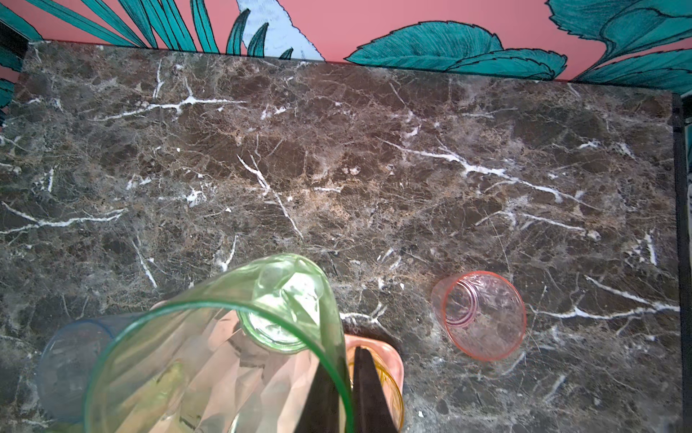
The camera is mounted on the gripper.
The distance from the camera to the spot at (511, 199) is 35.5 centimetres.
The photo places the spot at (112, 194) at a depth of 40.7 centimetres.
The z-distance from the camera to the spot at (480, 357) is 25.2 centimetres.
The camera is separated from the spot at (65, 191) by 41.5 centimetres.
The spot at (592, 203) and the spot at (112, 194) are 74.4 centimetres apart.
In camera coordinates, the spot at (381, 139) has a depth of 38.4 centimetres.
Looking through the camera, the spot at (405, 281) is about 35.1 centimetres away.
